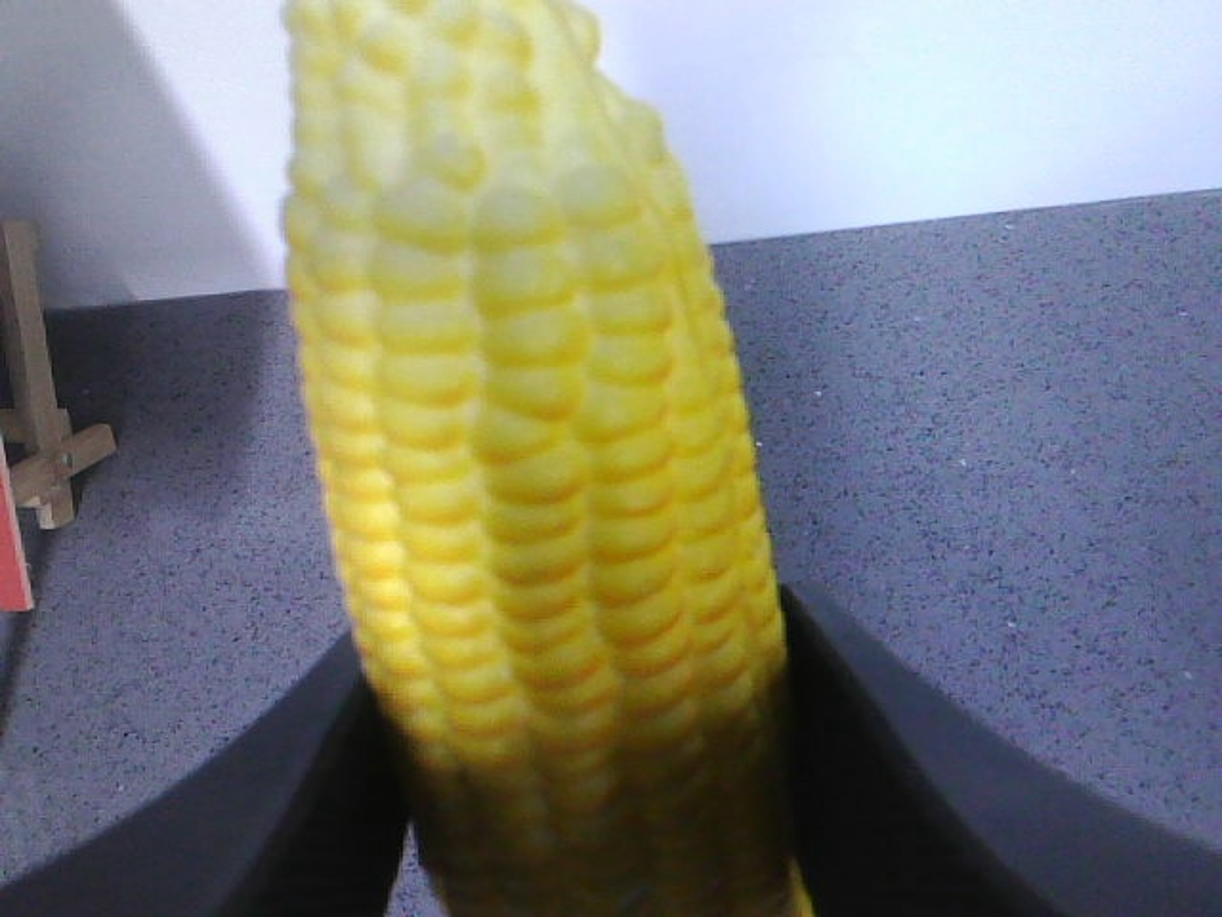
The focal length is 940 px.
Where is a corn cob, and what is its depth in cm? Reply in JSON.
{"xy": [545, 497], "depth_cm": 8.2}
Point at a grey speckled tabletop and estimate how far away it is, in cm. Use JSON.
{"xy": [993, 402], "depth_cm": 46.9}
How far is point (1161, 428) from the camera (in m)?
0.45
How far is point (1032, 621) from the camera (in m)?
0.41
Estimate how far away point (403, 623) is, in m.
0.09
